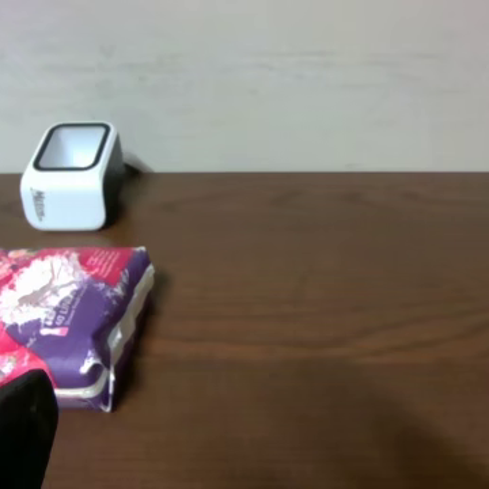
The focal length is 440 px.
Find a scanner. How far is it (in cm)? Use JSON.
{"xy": [74, 173], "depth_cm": 45.0}
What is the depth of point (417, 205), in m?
0.521
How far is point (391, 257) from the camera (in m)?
0.430
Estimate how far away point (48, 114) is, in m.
0.561
